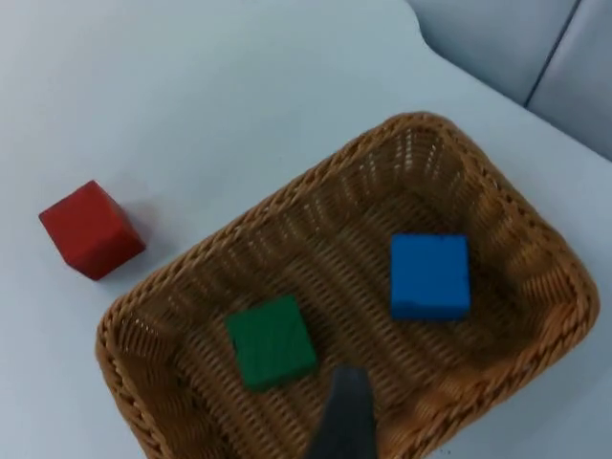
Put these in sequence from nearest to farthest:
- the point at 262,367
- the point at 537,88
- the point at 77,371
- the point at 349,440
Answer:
the point at 349,440
the point at 262,367
the point at 77,371
the point at 537,88

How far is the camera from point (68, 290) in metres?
0.468

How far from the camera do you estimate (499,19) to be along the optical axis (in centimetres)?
46.6

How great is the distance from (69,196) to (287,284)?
17.6 cm

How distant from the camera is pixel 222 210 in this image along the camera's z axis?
1.569 feet

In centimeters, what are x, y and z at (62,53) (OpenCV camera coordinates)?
(-22.3, -17.8, 54.1)

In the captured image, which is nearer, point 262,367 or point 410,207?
point 262,367

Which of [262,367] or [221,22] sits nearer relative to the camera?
[262,367]

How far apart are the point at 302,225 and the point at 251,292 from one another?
0.066 meters

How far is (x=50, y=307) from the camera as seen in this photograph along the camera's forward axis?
46.5cm

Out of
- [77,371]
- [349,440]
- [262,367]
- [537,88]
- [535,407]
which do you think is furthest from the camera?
[537,88]

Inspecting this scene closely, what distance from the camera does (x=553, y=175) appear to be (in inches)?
18.19

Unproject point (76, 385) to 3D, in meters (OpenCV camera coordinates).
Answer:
(-0.172, 0.106, 0.443)

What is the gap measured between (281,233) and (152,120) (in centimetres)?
17.6

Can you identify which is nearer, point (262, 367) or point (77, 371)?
point (262, 367)

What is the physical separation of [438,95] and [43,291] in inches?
14.22

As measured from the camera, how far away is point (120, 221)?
43.0cm

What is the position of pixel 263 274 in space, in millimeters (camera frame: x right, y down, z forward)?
(-32, 22, 441)

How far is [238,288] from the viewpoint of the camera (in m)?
0.440

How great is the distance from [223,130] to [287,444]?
10.32 inches

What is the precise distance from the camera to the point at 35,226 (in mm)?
489

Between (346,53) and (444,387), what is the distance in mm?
297

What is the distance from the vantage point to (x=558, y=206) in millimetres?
454
